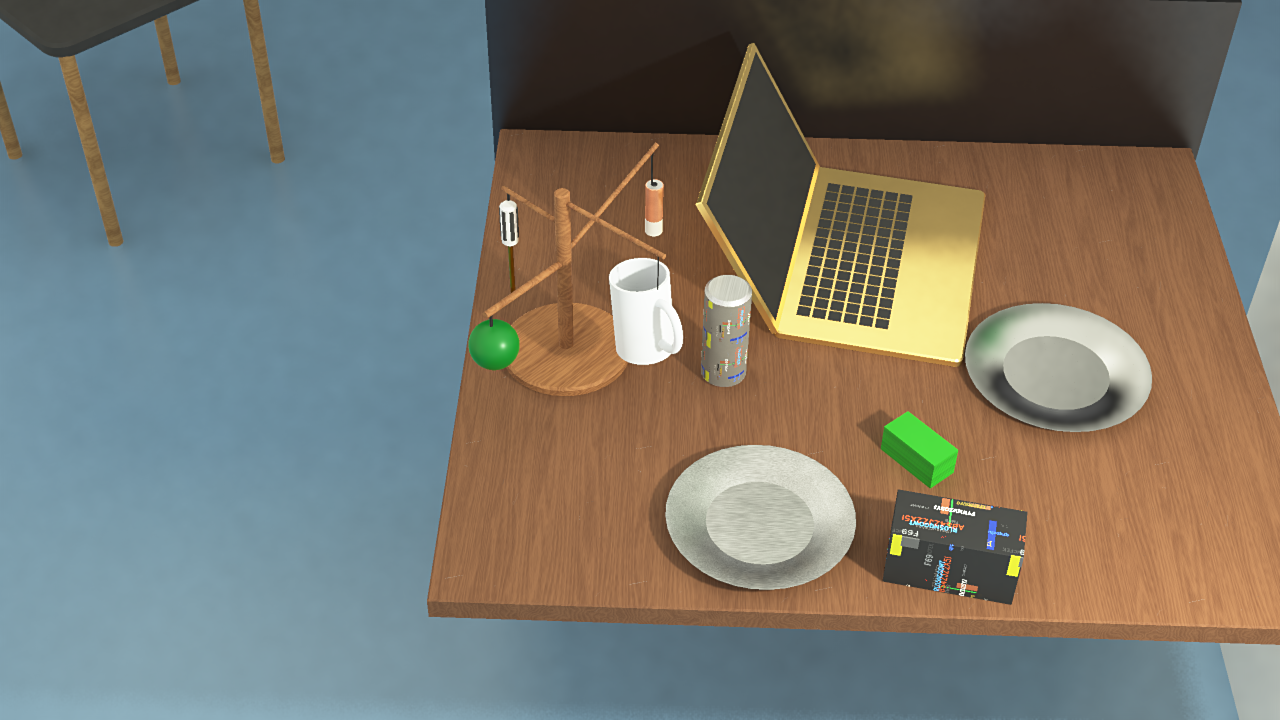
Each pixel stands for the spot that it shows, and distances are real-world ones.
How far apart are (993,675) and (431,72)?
1863mm

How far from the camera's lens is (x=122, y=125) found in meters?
3.551

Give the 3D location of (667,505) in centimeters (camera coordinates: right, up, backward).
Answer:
(2.9, -15.6, -182.2)

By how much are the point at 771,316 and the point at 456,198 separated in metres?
1.487

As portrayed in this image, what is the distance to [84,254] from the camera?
3.253 m

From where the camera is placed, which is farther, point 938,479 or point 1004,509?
point 938,479

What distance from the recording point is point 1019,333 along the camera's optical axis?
80.14 inches

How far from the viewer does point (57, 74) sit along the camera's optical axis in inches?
144.95

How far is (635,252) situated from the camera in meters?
2.148

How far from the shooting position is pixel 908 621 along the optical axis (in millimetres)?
1746

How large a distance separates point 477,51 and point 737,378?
78.11 inches

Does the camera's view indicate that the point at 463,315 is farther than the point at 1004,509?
Yes

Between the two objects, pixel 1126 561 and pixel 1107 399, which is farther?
pixel 1107 399

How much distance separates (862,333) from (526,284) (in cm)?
42.1

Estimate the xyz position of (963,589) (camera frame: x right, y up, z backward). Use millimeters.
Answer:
(333, -236, -1750)

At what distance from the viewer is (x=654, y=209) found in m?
1.997

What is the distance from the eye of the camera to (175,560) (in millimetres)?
2716
